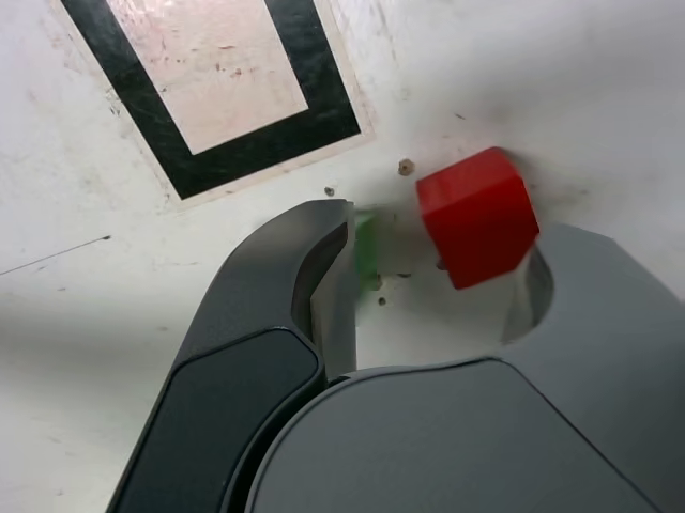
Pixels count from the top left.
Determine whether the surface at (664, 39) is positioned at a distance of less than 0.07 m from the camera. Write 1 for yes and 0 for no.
0
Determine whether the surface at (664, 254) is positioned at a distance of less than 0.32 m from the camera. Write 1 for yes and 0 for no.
1
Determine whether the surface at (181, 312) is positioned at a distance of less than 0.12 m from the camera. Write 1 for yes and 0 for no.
0
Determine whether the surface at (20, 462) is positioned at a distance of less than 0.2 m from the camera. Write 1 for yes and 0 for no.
0
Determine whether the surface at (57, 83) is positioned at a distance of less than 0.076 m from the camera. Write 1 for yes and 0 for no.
0
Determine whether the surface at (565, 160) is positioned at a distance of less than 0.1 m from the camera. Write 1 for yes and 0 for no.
0
